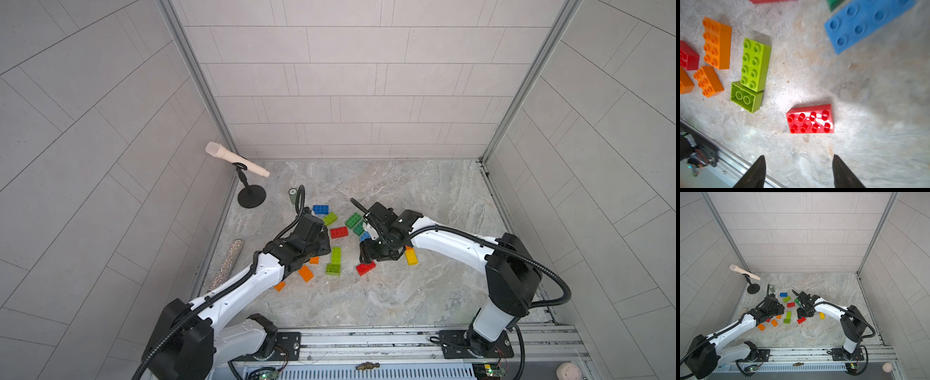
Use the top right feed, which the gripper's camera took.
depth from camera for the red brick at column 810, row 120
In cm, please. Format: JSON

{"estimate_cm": 14.8}

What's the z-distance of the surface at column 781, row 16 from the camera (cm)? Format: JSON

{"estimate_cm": 14.6}

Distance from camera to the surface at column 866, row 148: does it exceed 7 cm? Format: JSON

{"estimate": true}

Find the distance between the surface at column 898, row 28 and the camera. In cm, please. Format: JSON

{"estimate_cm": 11.8}

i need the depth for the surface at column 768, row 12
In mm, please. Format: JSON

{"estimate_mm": 149}

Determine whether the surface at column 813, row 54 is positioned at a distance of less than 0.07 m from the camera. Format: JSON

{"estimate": false}

